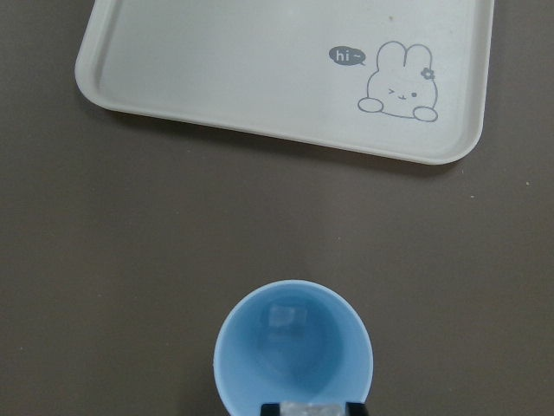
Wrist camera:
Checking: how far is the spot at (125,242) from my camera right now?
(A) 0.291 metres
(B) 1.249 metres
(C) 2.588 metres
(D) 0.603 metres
(A) 0.291 metres
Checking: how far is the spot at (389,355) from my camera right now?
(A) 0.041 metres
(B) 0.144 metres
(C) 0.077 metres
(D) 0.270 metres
(D) 0.270 metres
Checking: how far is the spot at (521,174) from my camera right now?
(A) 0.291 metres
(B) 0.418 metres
(A) 0.291 metres
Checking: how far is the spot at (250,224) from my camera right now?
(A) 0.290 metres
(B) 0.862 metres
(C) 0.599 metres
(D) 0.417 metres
(A) 0.290 metres
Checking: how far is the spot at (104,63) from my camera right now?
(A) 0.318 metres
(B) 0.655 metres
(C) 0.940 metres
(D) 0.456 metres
(A) 0.318 metres
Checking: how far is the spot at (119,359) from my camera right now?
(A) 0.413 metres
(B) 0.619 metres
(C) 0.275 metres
(C) 0.275 metres
